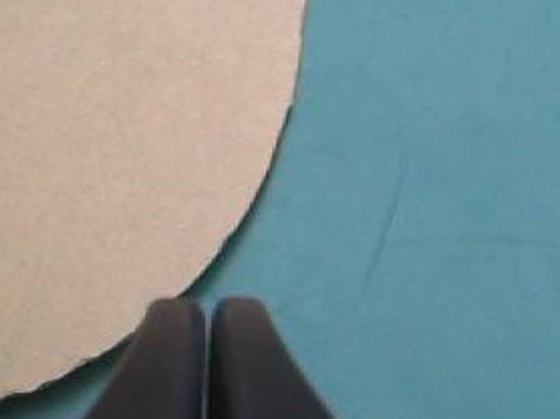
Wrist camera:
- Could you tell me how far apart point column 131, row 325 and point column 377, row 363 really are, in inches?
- Around 2.2in, point to point.
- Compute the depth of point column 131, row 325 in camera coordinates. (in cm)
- It's roughly 22.7cm from the lens.
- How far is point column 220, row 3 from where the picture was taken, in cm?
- I'd say 25.7cm.
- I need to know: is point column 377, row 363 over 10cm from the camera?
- yes
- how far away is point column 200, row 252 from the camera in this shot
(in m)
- 0.234m from the camera.
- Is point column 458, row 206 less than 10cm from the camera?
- no
